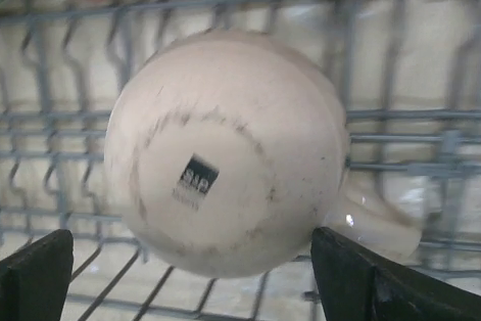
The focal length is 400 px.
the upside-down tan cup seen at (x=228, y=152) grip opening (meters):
0.08
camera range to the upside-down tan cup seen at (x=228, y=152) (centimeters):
13
